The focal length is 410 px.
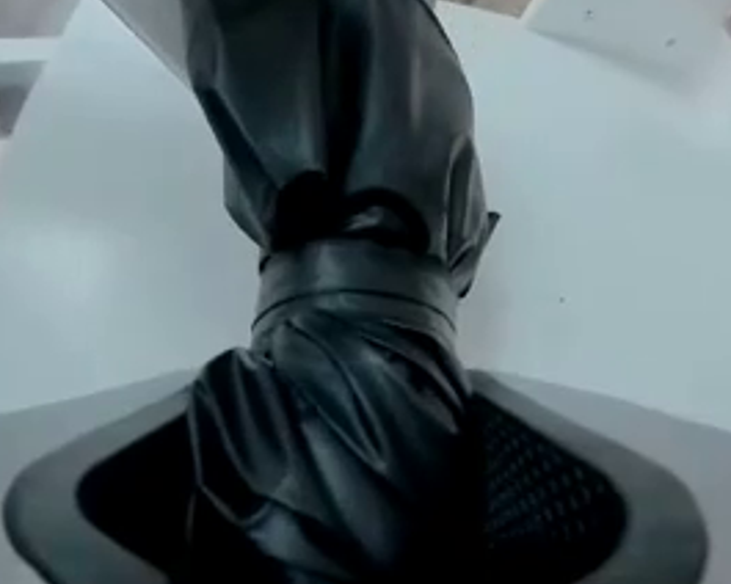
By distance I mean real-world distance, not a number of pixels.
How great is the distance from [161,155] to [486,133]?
0.213 meters

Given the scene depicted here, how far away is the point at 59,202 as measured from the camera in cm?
18.2

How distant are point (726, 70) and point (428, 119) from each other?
0.463 m

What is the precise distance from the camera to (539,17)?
30.8 cm

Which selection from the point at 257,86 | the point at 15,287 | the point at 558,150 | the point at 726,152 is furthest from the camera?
the point at 726,152

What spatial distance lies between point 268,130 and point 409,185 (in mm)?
38

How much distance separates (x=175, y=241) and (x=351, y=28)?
0.141 metres

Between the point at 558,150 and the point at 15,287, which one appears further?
the point at 558,150

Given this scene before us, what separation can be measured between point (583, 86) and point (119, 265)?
0.380m

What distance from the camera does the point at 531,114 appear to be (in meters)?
0.291

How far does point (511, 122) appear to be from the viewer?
28.2 cm

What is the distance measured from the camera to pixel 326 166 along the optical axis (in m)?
0.099

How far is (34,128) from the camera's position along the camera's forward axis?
18.7 centimetres

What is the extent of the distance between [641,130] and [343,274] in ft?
1.205

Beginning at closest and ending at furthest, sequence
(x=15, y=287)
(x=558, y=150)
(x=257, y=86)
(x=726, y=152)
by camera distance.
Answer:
1. (x=257, y=86)
2. (x=15, y=287)
3. (x=558, y=150)
4. (x=726, y=152)

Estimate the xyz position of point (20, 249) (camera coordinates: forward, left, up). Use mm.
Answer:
(170, 166, 12)

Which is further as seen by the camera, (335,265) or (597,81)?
(597,81)

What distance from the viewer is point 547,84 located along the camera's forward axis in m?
0.307

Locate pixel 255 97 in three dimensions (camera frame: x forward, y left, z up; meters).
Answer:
(0.096, 0.028, 0.048)

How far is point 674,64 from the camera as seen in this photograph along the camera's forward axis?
1.168 ft

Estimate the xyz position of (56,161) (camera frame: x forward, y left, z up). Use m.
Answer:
(0.187, 0.167, 0.062)

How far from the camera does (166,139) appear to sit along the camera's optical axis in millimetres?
210

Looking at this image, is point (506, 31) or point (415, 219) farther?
point (506, 31)
